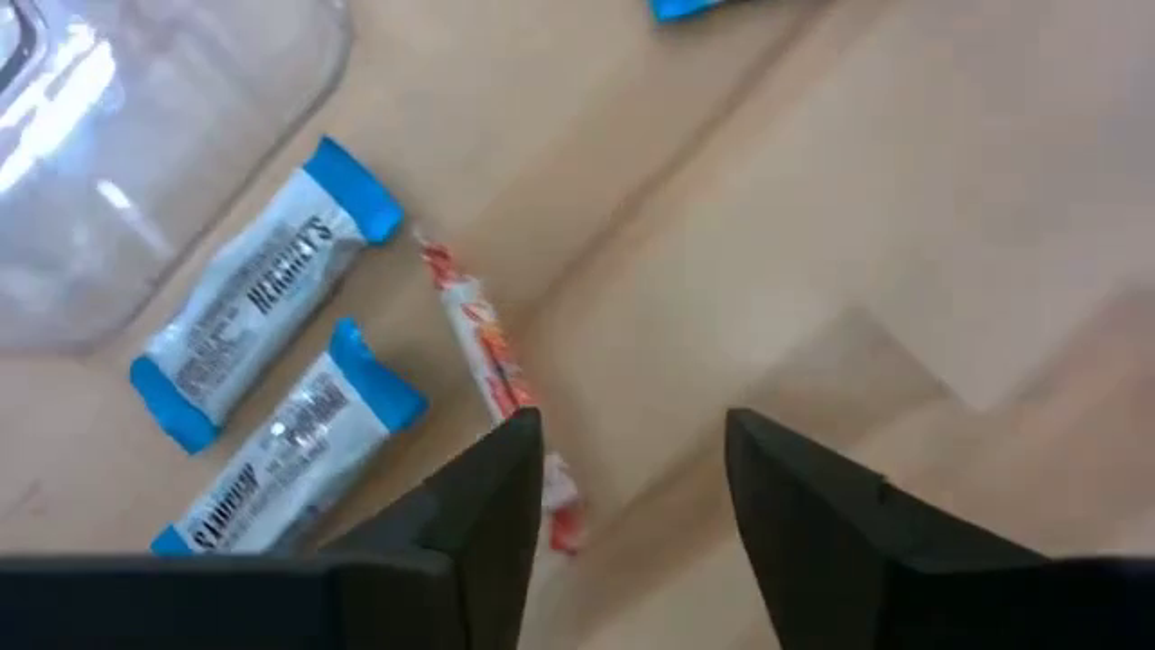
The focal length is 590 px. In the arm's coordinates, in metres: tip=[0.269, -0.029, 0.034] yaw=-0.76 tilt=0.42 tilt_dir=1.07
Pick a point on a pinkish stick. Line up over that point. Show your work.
Pinkish stick: pixel (491, 363)
Spot straight below the gripper: (641, 412)
Gap right in the image: about -0.039 m
Gap up in the image: about 0.013 m
Image right, in the arm's axes = (cos(yaw), sin(yaw)) = (cos(-0.76), sin(-0.76)) = (0.725, -0.689)
Image up, in the arm's axes = (-sin(yaw), cos(yaw)) = (0.689, 0.725)
Move = gap right * image right + gap up * image up = -0.039 * (0.725, -0.689) + 0.013 * (0.689, 0.725) = (-0.019, 0.036) m
Target = tip + move = (0.269, -0.029) + (-0.019, 0.036) = (0.250, 0.007) m
Distance to move = sqrt((-0.019)^2 + 0.036^2) = 0.041 m
Lined up before the move (within 0.02 m)? 0.041 >= 0.02, so no
